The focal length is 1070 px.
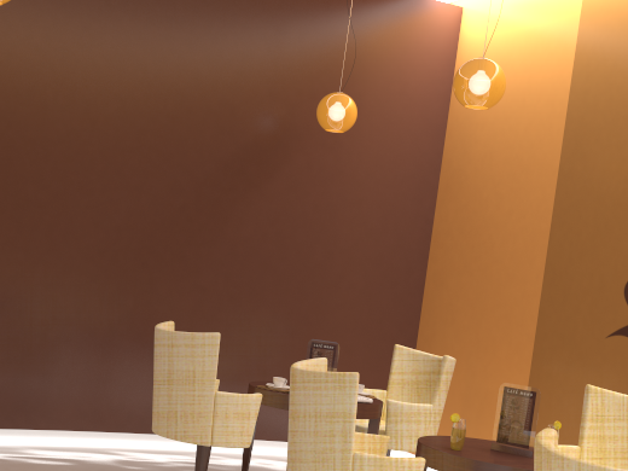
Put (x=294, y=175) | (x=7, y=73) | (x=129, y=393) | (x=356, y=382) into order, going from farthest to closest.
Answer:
1. (x=294, y=175)
2. (x=129, y=393)
3. (x=7, y=73)
4. (x=356, y=382)

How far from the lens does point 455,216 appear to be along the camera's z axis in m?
8.71

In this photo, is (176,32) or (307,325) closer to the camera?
(176,32)

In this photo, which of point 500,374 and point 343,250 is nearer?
point 500,374

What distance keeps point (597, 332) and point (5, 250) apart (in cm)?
394

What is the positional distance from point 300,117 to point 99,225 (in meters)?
1.86

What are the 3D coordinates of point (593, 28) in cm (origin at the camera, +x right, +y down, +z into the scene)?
(189, -140, 756)

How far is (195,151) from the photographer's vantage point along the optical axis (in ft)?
26.1

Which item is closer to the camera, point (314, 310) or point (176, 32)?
point (176, 32)

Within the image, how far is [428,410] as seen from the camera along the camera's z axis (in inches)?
281

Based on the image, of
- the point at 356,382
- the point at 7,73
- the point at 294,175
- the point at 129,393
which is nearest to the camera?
the point at 356,382

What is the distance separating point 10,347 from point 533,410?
368cm

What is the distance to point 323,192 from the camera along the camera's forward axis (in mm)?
8532

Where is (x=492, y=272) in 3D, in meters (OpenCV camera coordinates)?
(1.33, 0.28, 8.17)

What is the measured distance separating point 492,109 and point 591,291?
1941 millimetres

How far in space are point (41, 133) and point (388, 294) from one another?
316cm

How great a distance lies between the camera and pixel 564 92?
7728mm

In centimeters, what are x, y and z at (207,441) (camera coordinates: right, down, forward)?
(-62, 120, 615)

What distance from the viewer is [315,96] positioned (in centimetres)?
849

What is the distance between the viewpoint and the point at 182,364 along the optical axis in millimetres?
6162

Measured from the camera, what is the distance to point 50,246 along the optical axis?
731cm

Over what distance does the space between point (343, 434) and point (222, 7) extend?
4.39 metres

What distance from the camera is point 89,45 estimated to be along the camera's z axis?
744 centimetres
